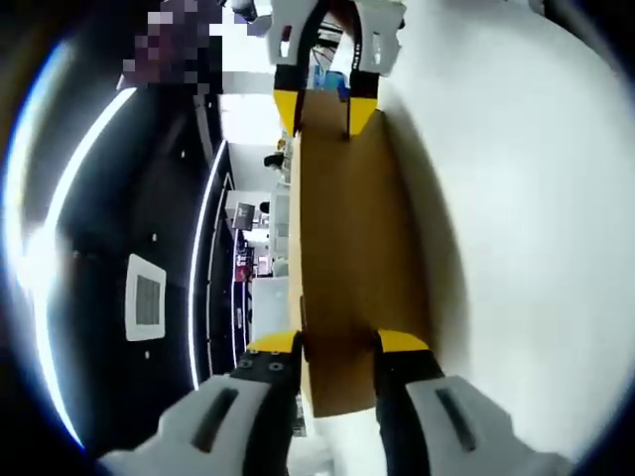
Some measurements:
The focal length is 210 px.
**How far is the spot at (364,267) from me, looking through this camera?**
Maybe 136mm.

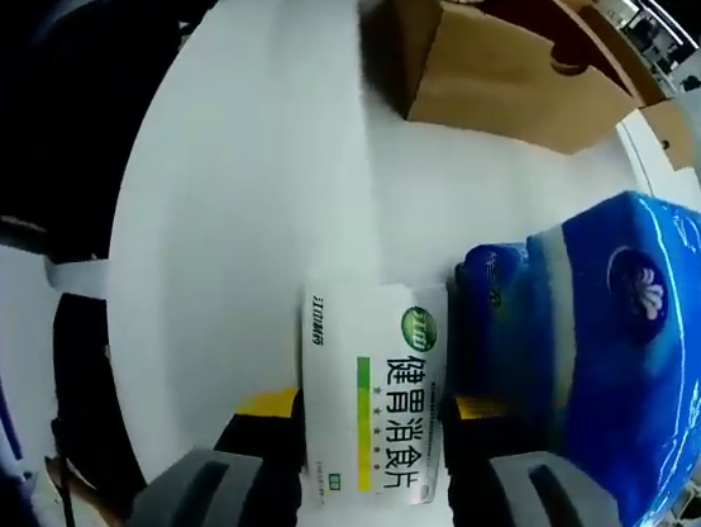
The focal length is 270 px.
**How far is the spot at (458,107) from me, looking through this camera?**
Maybe 138mm.

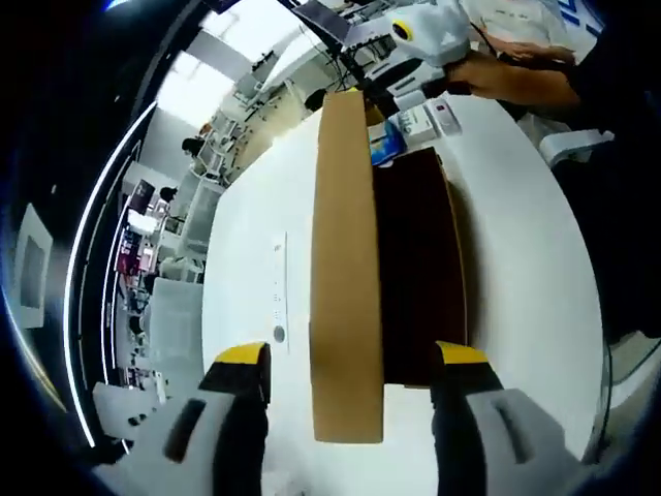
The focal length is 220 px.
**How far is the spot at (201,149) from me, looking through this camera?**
Maybe 2505mm.

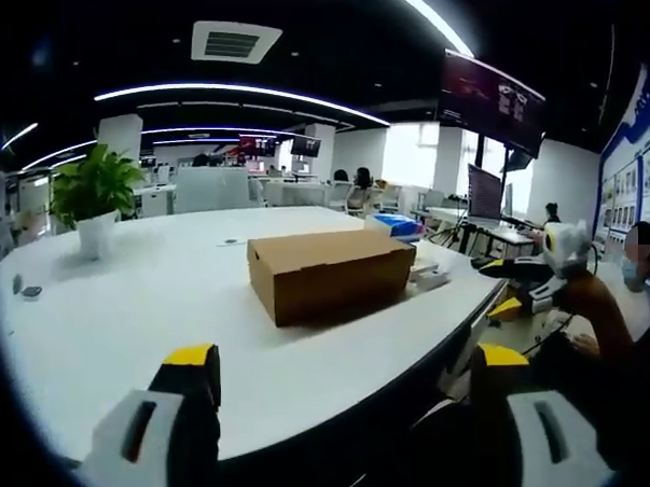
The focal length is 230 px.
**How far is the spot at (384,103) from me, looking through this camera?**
Maybe 4043mm.

